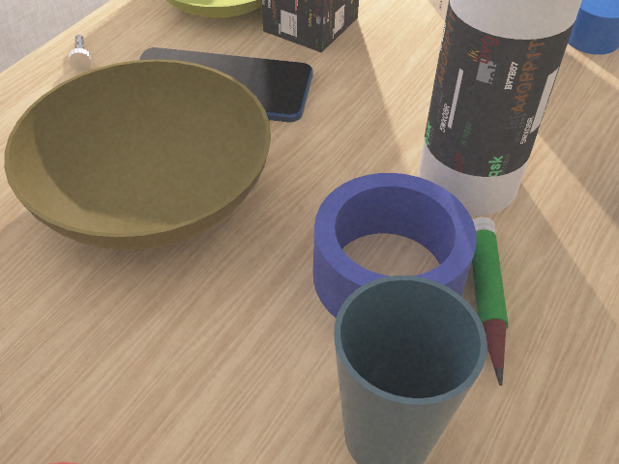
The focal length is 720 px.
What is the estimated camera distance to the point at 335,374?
43.9 cm

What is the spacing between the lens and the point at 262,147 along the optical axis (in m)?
0.511

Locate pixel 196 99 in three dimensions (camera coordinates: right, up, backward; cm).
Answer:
(-8.9, 10.5, -56.5)

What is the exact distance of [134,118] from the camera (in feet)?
1.865

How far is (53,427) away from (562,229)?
0.366 meters

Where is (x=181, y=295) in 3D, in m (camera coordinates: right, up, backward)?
(-0.086, -0.042, -0.476)

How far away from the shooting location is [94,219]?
512 millimetres

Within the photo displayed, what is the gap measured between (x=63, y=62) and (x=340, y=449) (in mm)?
438

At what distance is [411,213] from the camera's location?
493 mm

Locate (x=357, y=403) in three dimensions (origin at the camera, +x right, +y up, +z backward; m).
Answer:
(0.022, -0.080, -0.337)

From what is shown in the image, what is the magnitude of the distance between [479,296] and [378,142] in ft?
0.558

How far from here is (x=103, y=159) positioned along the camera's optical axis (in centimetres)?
55.3

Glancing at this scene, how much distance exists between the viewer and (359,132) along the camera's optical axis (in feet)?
1.924

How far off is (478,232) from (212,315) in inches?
7.45

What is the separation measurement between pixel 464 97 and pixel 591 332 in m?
0.170

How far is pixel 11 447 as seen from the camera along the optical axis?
40.4 cm

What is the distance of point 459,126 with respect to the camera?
1.555 ft

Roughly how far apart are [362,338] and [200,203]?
20.0 cm
